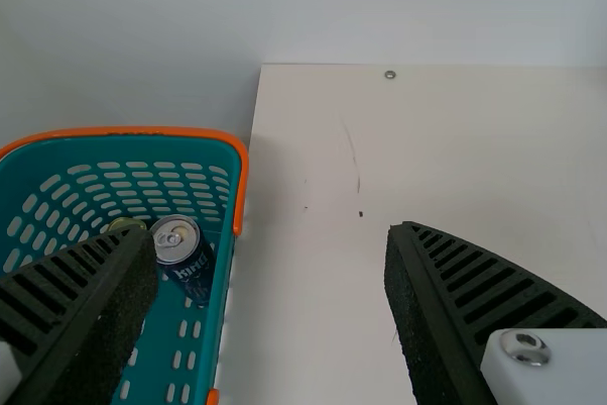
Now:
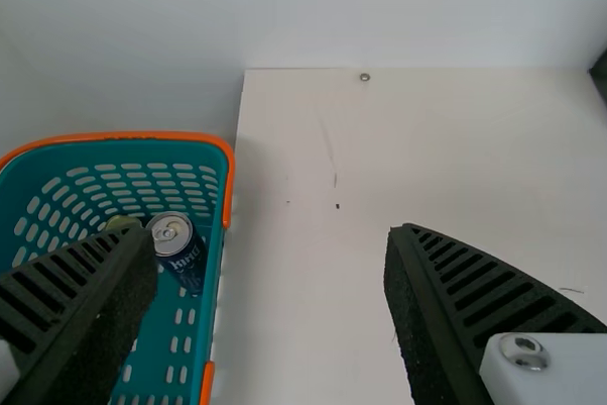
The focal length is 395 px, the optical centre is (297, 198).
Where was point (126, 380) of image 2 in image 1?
[123, 397]
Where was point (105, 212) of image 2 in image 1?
[108, 214]
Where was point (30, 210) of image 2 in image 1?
[26, 209]
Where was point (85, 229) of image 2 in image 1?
[86, 231]
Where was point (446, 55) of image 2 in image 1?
[481, 52]
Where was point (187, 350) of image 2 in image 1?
[190, 367]
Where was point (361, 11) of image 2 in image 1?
[391, 1]
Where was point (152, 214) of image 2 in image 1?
[158, 217]
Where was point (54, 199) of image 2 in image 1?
[54, 198]
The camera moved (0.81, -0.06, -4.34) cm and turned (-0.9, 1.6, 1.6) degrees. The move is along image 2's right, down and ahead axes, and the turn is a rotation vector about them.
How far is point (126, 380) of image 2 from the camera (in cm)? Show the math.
Match in image 1: (123, 397)
Lens distortion: small
With the camera's turn undone = (123, 397) rotated by (0.9, -1.6, -1.6) degrees = (117, 397)
Parallax in y = 397 - 380 = 17 px
Pixels from centre = 397 - 198 = 199 px
Depth = (focal length · move down - pixels from centre · move ahead) / parallax = (395 · (-0.06) - 199 · (-4.34)) / 17 = (-23.7 - (-863.66)) / 17 = 839.96 / 17 = 49.4 cm
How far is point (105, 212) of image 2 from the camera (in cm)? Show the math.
Match in image 1: (108, 214)
Lens distortion: small
With the camera's turn undone = (108, 214) rotated by (0.9, -1.6, -1.6) degrees = (95, 213)
Parallax in x = 95 - 105 = -10 px
Pixels from centre = 95 - 297 = -202 px
Depth = (focal length · move right - pixels from centre · move ahead) / parallax = (395 · 0.81 - (-202) · (-4.34)) / (-10) = (319.95 - 876.68) / (-10) = -556.73 / (-10) = 55.7 cm
